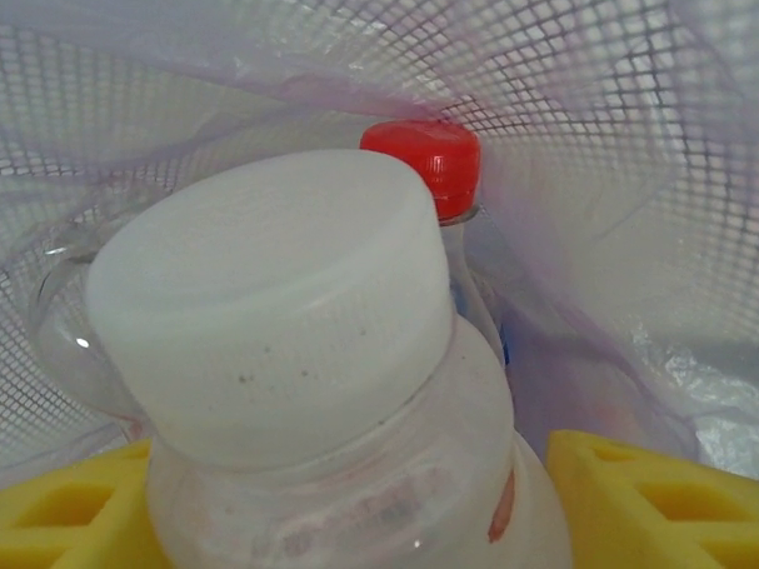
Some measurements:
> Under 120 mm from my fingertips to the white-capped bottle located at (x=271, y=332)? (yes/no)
yes
